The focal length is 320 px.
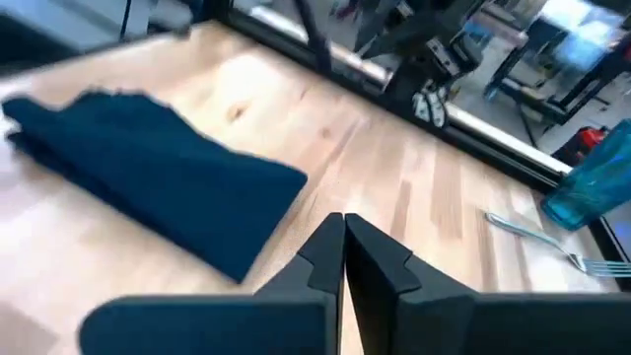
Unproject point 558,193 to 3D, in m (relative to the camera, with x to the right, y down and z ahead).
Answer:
(0.376, 0.026, 0.487)

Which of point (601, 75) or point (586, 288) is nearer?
point (586, 288)

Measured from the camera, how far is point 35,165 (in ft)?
0.845

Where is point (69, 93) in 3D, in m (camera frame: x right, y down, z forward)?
(-0.253, -0.087, 0.327)

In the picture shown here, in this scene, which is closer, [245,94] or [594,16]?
[245,94]

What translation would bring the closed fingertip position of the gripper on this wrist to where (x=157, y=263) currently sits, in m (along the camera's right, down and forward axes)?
(-0.127, 0.046, 0.128)

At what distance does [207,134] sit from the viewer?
0.356 metres

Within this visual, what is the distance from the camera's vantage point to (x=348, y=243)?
0.089 meters

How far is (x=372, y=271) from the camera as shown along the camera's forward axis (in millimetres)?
72

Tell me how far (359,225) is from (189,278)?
190mm

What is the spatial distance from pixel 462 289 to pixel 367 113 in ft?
1.591

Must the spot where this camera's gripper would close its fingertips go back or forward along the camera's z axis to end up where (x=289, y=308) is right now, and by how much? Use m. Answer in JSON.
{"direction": "back", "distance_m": 0.075}

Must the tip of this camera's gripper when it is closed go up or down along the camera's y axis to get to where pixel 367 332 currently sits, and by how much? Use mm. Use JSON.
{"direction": "down", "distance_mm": 20}

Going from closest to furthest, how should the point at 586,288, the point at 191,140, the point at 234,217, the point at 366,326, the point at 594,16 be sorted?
the point at 366,326 → the point at 234,217 → the point at 191,140 → the point at 586,288 → the point at 594,16

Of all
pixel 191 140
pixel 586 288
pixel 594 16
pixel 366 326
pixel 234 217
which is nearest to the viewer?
pixel 366 326

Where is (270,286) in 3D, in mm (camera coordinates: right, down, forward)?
(-8, 21, 61)

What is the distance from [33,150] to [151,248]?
132 mm

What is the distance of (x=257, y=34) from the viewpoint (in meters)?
0.567

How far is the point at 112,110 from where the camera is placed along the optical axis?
1.042 ft

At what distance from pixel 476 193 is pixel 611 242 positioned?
211mm

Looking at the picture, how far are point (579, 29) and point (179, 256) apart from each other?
375.9 cm

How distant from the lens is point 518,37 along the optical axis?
6.258 feet

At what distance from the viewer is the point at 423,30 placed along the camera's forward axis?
0.303 metres

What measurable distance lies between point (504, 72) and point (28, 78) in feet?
11.625

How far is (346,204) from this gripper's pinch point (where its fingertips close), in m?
0.244

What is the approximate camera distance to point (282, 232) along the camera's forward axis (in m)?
0.297

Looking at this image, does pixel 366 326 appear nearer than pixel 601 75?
Yes
